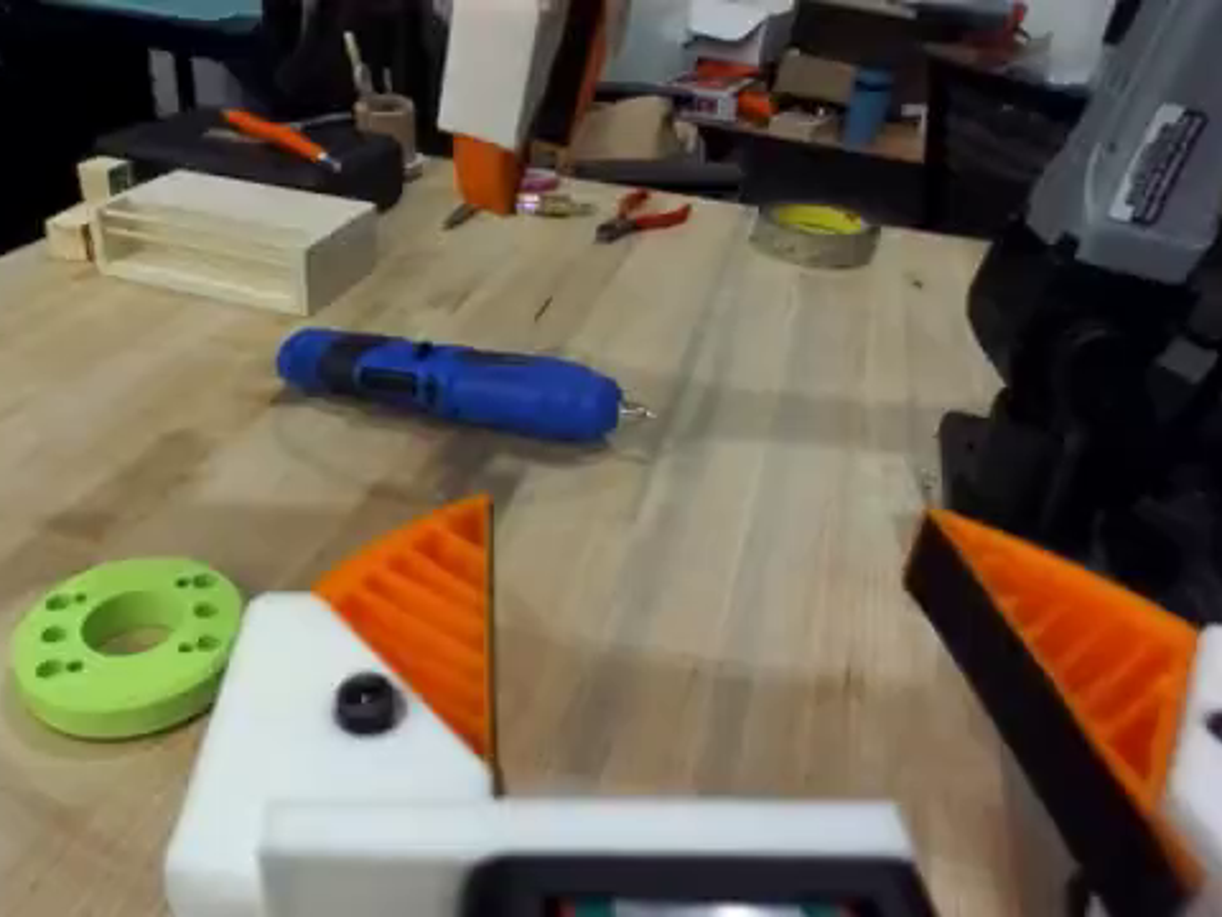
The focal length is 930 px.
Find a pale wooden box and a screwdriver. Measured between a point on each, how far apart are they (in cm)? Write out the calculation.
Pale wooden box: at (248, 243), depth ≈ 66.7 cm
Screwdriver: at (535, 396), depth ≈ 51.0 cm
Offset across the image ≈ 23.3 cm
Depth offset = 66.7 - 51.0 = 15.7 cm
Distance = sqrt(offset across the image^2 + depth offset^2) = sqrt(23.3^2 + 15.7^2) = 28.1 cm
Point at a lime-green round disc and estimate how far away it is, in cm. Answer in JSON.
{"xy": [123, 638], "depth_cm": 38.5}
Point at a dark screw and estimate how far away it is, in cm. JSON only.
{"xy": [367, 696], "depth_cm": 13.1}
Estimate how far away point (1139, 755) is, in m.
0.14
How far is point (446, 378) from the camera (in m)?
0.52
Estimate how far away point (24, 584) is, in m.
0.41
